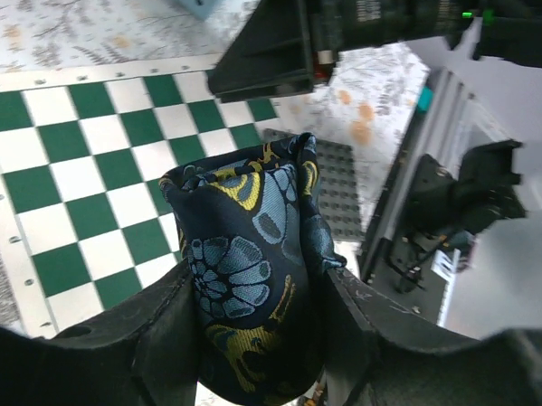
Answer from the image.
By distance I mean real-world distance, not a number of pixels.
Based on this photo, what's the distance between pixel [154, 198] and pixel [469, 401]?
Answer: 14.2 inches
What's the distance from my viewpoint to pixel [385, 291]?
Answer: 18.5 inches
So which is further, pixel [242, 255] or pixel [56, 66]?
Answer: Pixel [56, 66]
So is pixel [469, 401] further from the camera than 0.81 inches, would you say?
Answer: Yes
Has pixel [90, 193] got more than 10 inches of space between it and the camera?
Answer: Yes
